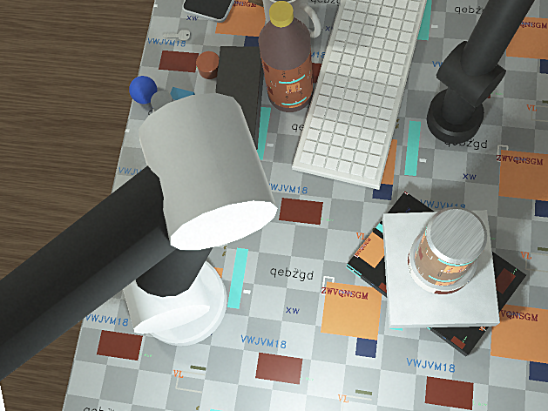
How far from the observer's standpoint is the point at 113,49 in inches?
78.14

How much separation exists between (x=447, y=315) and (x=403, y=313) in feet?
0.181

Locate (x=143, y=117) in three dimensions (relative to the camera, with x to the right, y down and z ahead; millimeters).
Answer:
(-203, -136, 1087)

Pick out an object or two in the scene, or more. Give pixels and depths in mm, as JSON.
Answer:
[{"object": "ball", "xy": [142, 89], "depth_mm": 1057}, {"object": "bottle", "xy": [287, 59], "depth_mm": 927}, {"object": "keyboard", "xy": [366, 66], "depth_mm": 1066}, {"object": "cylinder", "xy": [207, 64], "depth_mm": 1081}]

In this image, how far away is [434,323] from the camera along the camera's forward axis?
90.4 cm

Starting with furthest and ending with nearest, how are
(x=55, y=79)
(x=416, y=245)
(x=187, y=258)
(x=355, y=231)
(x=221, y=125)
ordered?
(x=55, y=79) → (x=355, y=231) → (x=416, y=245) → (x=187, y=258) → (x=221, y=125)

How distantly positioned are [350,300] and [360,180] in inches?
6.82

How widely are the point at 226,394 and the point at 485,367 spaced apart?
346mm

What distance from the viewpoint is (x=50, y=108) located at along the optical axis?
1.939 m

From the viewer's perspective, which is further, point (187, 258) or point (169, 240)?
point (187, 258)

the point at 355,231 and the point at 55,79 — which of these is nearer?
the point at 355,231

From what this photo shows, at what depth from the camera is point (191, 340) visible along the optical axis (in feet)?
3.077

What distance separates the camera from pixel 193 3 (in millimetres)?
1136

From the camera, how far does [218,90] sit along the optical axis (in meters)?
1.043

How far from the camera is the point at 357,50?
3.529 feet

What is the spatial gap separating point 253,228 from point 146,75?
0.568m

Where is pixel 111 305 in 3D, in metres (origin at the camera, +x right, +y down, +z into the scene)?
(-0.232, 0.142, 0.995)

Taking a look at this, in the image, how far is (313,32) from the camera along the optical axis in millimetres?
1064
